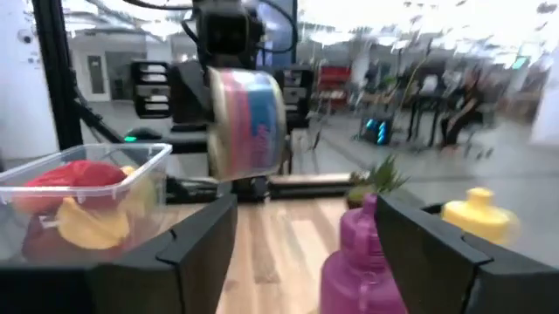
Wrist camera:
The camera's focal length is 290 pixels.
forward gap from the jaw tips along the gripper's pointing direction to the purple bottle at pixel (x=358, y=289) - 6.7 cm.
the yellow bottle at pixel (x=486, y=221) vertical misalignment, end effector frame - Down by 7.1 cm.
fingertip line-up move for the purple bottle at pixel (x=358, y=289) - Right by 4.8 cm / down by 10.9 cm.
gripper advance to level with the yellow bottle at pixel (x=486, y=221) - 10.0 cm.
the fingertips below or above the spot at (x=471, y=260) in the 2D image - Above.
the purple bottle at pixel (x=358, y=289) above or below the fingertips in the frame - Below.
